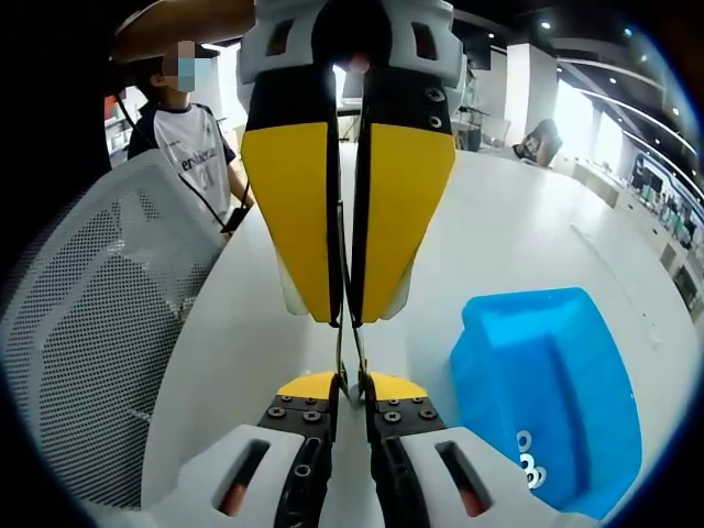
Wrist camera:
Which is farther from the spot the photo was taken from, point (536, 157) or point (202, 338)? Point (536, 157).
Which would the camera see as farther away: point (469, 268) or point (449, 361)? Point (469, 268).
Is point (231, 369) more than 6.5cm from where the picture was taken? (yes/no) Yes.
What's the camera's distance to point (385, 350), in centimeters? 15.1cm.
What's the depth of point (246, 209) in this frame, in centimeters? 78.7cm.
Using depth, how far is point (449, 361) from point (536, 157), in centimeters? 214.5cm.
